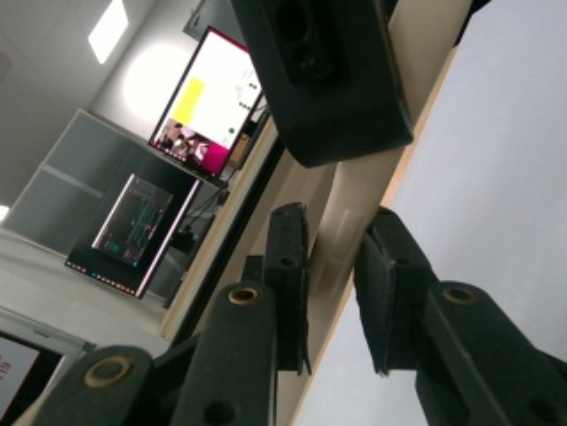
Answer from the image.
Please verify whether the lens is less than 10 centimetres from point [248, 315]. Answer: yes
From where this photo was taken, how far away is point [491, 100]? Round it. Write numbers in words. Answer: thirty-six centimetres
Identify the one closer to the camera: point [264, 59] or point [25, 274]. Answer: point [264, 59]
